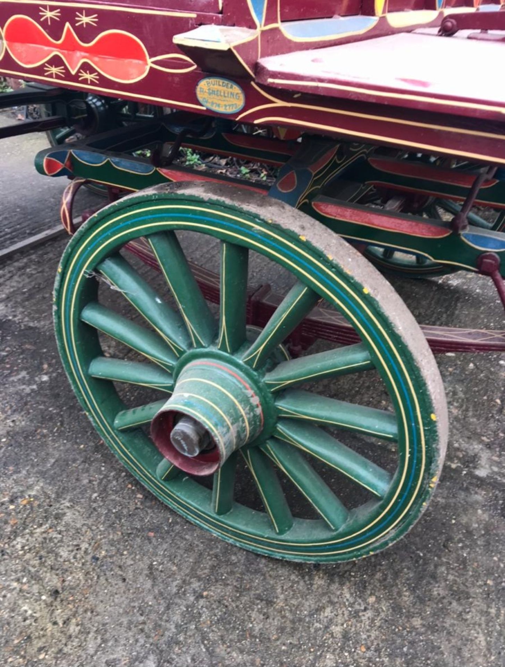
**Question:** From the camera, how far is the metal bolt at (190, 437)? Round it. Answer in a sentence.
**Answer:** Measured from the camera, the metal bolt at (190, 437) is 151 cm away.

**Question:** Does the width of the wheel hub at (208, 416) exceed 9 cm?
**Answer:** Yes

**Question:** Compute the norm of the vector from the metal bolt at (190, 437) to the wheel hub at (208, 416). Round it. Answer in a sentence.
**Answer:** The 3D distance between the metal bolt at (190, 437) and the wheel hub at (208, 416) comes to 5 cm.

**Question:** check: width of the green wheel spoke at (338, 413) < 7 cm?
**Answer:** Yes

